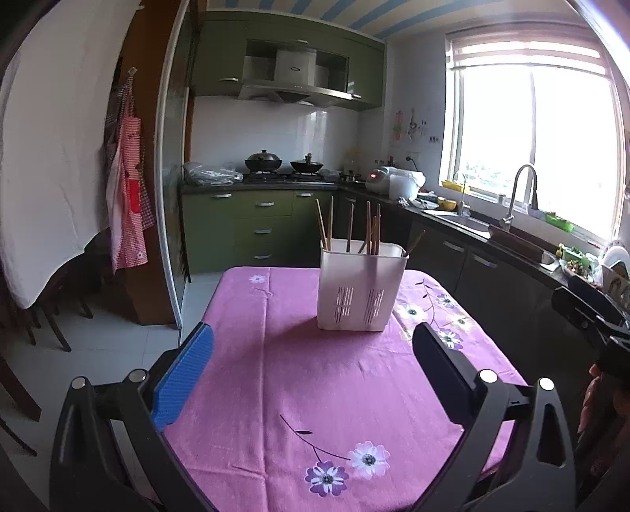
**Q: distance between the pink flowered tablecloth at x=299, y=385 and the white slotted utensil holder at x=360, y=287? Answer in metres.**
0.186

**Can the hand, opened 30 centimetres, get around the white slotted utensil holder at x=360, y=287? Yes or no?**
Yes

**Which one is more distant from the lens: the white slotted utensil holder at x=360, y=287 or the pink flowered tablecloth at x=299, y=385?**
white slotted utensil holder

